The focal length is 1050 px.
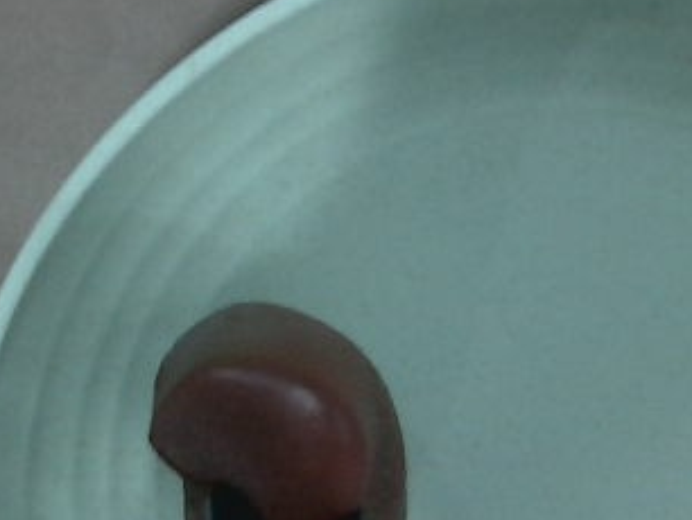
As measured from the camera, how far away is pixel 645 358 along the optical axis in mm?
185

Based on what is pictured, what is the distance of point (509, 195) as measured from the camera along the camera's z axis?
176 millimetres

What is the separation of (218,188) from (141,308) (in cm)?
2.4

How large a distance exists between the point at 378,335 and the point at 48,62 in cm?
7.2

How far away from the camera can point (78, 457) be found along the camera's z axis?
0.18 meters

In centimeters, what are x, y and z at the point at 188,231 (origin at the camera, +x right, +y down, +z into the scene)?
(-2.6, -0.5, 17.0)

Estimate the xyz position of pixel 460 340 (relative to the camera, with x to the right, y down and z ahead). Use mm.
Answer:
(19, 13, 182)

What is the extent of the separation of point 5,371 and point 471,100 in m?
0.09

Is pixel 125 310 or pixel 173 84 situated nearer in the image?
pixel 173 84

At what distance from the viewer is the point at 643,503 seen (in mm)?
192

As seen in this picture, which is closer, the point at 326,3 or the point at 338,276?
the point at 326,3

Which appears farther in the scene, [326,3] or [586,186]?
[586,186]

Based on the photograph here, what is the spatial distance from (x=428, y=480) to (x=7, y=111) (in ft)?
0.32

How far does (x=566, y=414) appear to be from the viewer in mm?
187

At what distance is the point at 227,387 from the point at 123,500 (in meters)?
0.05

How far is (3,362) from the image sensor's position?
0.15 m

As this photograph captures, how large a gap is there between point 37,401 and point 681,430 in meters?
0.11

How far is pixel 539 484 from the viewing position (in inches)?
7.48

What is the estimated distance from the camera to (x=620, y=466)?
19.0cm

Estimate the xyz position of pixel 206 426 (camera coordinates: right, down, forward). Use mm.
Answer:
(-19, 23, 146)

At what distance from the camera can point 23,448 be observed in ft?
0.55
